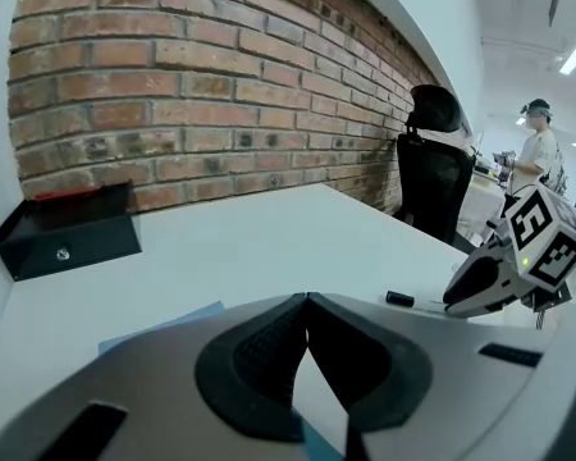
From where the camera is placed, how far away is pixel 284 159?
53.8 centimetres

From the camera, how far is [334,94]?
1.703ft

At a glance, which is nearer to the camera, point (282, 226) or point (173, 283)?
point (173, 283)

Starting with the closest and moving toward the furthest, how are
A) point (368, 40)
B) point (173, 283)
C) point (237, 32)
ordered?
1. point (173, 283)
2. point (237, 32)
3. point (368, 40)

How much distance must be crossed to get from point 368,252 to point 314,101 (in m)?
0.456

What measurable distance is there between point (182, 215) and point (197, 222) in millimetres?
47

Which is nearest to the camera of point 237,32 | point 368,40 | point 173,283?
point 173,283

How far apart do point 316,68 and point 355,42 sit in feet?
0.724

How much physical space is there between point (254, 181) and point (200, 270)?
0.308 m

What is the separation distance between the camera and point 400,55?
1.963ft

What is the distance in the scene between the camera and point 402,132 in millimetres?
910

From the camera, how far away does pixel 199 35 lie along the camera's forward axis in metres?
0.251

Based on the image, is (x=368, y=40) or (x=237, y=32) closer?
(x=237, y=32)

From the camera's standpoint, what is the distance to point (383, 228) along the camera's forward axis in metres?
0.434

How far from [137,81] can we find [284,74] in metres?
0.342

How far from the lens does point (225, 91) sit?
13.76 inches

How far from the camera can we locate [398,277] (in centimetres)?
30.1

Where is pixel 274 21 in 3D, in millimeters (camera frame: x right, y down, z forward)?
(-43, -493, 302)

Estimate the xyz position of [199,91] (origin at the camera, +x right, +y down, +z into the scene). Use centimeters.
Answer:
(-19.0, -27.9, 31.9)

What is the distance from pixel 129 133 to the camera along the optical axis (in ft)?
0.939

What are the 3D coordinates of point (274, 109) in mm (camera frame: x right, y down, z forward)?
(-39, -310, 437)

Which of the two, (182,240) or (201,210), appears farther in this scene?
(201,210)

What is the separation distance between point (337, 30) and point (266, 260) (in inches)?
26.99
